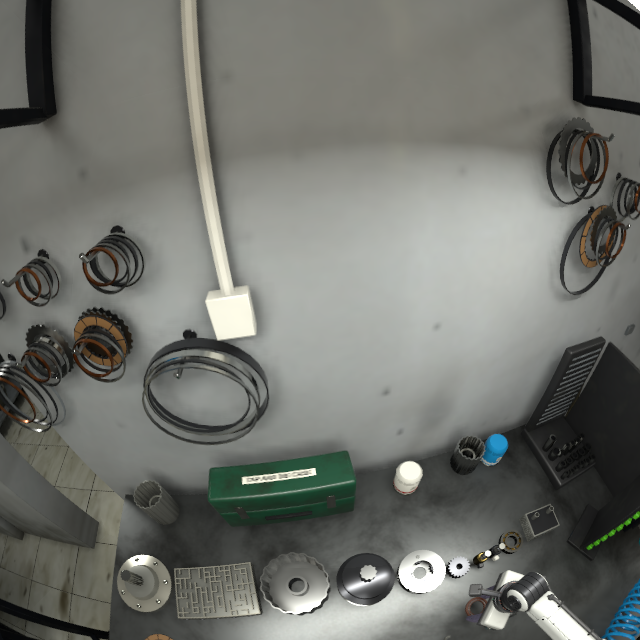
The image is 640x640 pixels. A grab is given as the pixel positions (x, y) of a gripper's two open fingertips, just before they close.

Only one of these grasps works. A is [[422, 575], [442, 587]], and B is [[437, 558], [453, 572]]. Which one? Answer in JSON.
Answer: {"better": "A", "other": "finger_hits_object"}

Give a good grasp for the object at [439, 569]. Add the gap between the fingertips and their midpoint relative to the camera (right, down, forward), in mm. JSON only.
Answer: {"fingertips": [[403, 555], [417, 570]], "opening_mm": 57, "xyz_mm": [232, 626, 625]}

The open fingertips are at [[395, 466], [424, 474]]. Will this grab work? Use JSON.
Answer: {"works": true}

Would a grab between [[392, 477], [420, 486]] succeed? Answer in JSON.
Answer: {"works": true}

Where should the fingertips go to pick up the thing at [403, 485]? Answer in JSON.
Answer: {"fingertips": [[393, 472], [422, 480]]}

